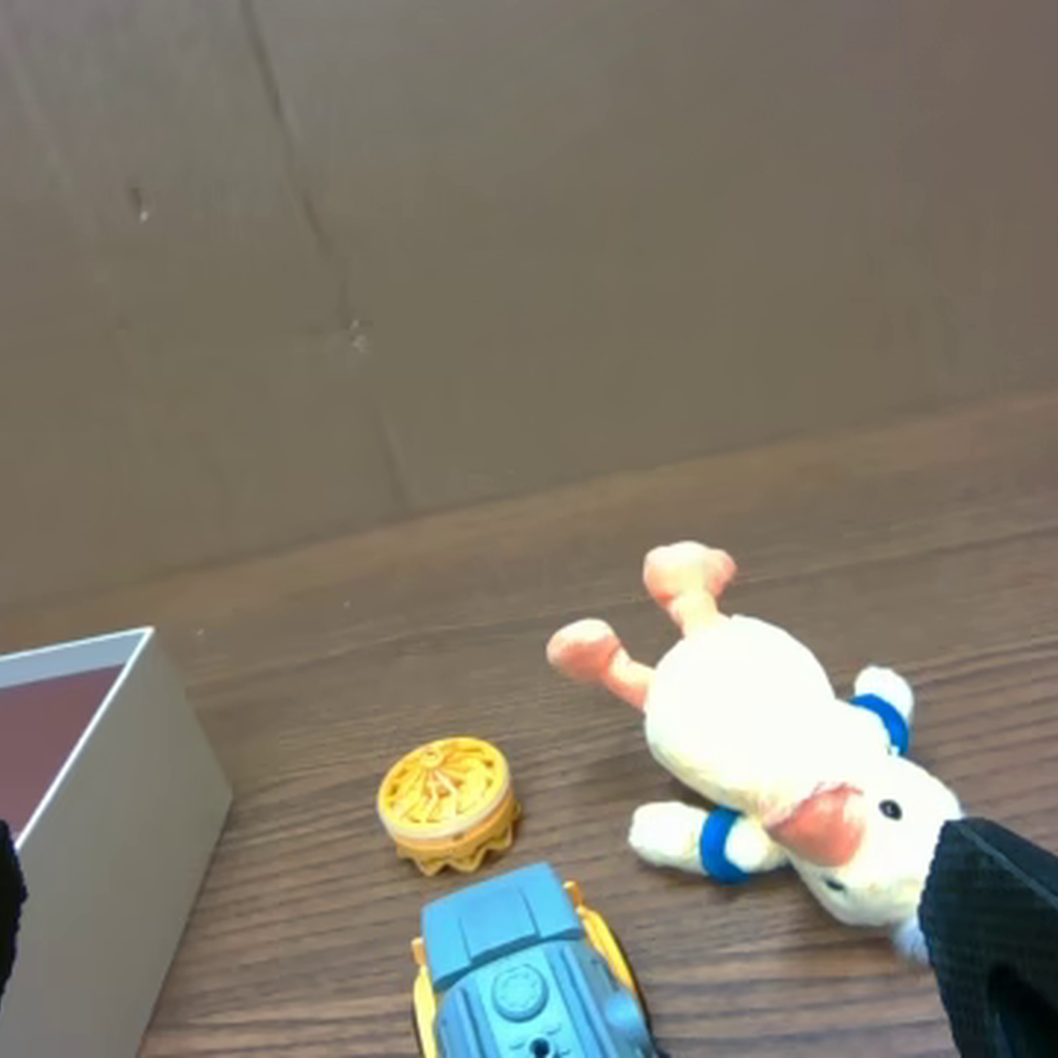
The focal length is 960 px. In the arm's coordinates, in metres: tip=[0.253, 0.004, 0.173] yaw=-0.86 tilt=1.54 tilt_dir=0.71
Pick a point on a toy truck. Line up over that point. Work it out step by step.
Toy truck: pixel (521, 968)
Where the gripper would land: below the image
Error right in the image: about -0.016 m
Error up in the image: about 0.084 m
Image right, in the arm's axes = (cos(yaw), sin(yaw)) = (cos(-0.86), sin(-0.86)) = (0.652, -0.758)
Image up, in the arm's axes = (-sin(yaw), cos(yaw)) = (0.758, 0.652)
Move = error right * image right + error up * image up = -0.016 * (0.652, -0.758) + 0.084 * (0.758, 0.652) = (0.053, 0.067) m
New position = tip + move = (0.253, 0.004) + (0.053, 0.067) = (0.306, 0.071) m
Length of the move = sqrt(0.053^2 + 0.067^2) = 0.085 m
Lined up already (within 0.02 m)? 0.085 >= 0.02, so no
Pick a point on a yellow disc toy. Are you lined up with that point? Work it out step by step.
Yellow disc toy: pixel (445, 797)
Where the gripper would land: below the image
Error right in the image: about -0.050 m
Error up in the image: about 0.204 m
Image right, in the arm's axes = (cos(yaw), sin(yaw)) = (cos(-0.86), sin(-0.86)) = (0.652, -0.758)
Image up, in the arm's axes = (-sin(yaw), cos(yaw)) = (0.758, 0.652)
Move = error right * image right + error up * image up = -0.050 * (0.652, -0.758) + 0.204 * (0.758, 0.652) = (0.122, 0.171) m
New position = tip + move = (0.253, 0.004) + (0.122, 0.171) = (0.375, 0.175) m
Length of the move = sqrt(0.122^2 + 0.171^2) = 0.210 m
Lined up (within 0.02 m)? 0.210 >= 0.02, so no
